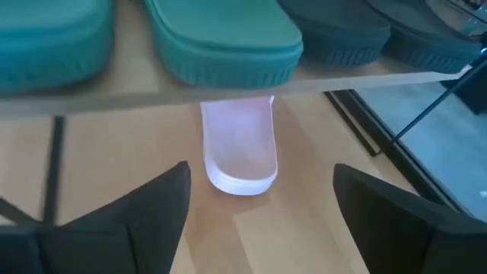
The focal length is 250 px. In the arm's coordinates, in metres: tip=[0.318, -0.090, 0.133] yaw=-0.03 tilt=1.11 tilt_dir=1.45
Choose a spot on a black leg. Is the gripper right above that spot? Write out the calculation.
Black leg: pixel (51, 189)
Where the gripper would land: (222, 268)
Error right in the picture ~ -0.165 m
Error up in the picture ~ 0.056 m
Picture right, in the arm's axes = (cos(yaw), sin(yaw)) = (cos(-0.03), sin(-0.03)) = (1.000, -0.030)
Picture up, in the arm's axes = (-sin(yaw), cos(yaw)) = (0.030, 1.000)
Move = error right * picture right + error up * picture up = -0.165 * (1.000, -0.030) + 0.056 * (0.030, 1.000) = (-0.163, 0.061) m
Goal = tip + move = (0.318, -0.090) + (-0.163, 0.061) = (0.155, -0.029) m
Length of the move = sqrt((-0.163)**2 + 0.061**2) = 0.174 m
Lined up (within 0.02 m)? 0.174 >= 0.02, so no
